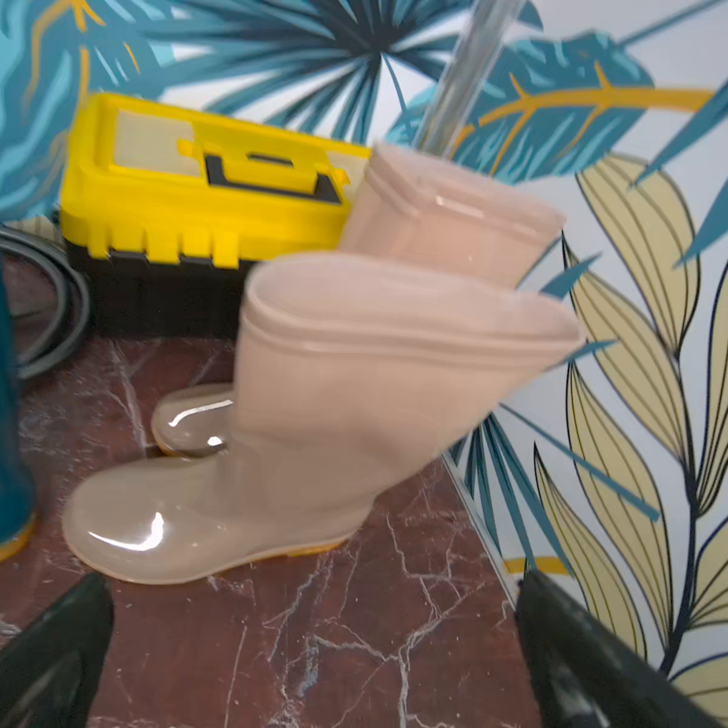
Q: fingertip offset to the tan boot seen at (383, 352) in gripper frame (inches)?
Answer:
1.1 in to the right, 0.5 in up and 3.7 in forward to get there.
